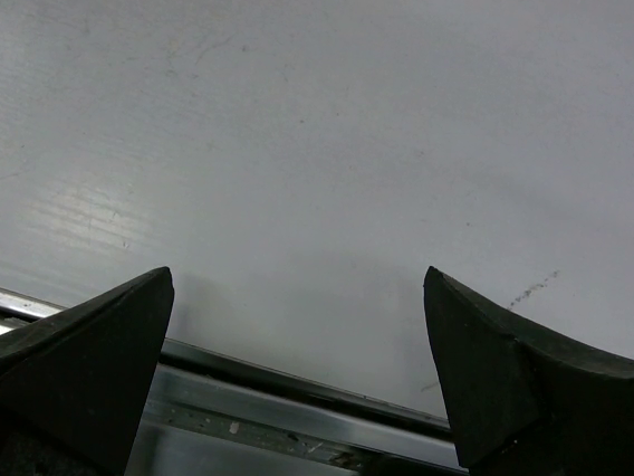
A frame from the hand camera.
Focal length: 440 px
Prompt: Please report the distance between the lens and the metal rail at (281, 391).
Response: Roughly 17.4 cm.

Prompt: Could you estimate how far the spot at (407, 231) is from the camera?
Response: Around 20.9 cm.

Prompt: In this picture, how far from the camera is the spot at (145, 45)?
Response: Somewhere near 19.5 cm.

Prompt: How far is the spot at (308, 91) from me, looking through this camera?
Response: Estimated at 21.3 cm.

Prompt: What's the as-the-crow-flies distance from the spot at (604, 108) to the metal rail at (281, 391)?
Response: approx 26.0 cm

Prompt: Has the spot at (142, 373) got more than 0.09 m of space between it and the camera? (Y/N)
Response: Y

